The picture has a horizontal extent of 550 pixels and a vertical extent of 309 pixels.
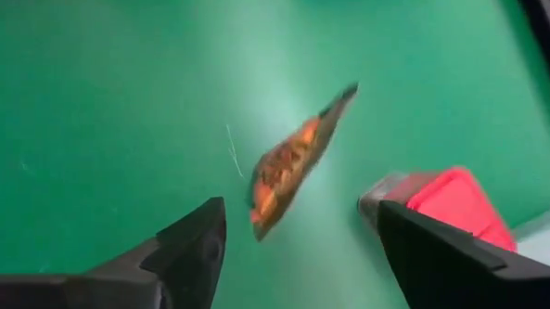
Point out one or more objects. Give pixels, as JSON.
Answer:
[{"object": "sachet", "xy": [291, 167]}]

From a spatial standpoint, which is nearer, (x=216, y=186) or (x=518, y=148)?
(x=216, y=186)

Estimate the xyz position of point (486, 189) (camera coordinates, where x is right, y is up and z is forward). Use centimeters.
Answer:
(18.6, -3.1, 26.1)

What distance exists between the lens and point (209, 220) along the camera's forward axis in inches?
3.35

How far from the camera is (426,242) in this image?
77 mm

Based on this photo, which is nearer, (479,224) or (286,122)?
(479,224)

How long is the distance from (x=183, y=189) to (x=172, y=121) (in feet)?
0.185

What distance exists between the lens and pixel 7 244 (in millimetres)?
223

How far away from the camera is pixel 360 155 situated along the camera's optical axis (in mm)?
255

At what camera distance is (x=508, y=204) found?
0.261 m

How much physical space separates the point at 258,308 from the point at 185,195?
10.6cm

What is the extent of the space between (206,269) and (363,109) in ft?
0.701

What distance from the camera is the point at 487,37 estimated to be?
27.8 cm

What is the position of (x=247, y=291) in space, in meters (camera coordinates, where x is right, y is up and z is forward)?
(-0.022, -0.108, 0.234)

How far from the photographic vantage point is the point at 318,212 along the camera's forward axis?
0.246 meters

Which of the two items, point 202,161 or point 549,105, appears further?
point 549,105

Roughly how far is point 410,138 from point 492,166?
79mm

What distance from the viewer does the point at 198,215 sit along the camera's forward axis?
0.089 meters
